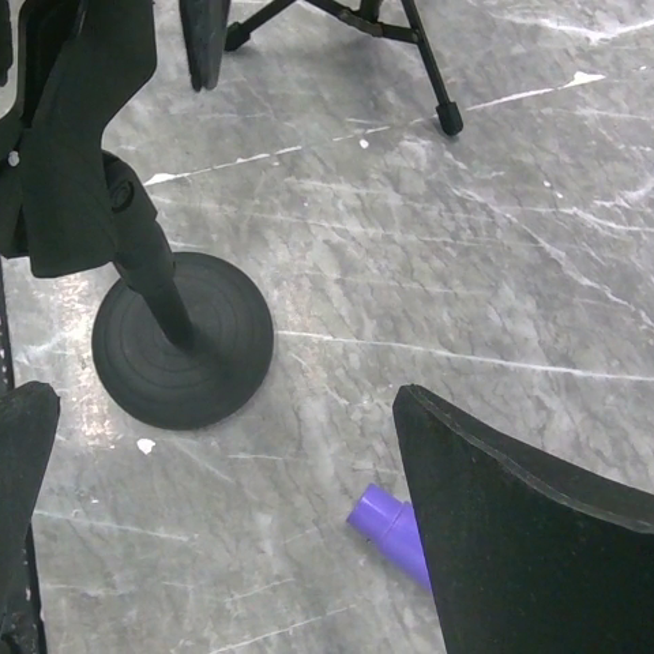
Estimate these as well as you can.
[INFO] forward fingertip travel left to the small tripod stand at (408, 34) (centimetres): 30.5
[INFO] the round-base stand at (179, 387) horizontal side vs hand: left
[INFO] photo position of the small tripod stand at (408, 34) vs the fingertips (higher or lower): higher
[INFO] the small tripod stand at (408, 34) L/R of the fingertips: right
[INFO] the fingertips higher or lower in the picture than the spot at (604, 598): higher
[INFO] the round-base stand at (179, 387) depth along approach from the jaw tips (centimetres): 11.4
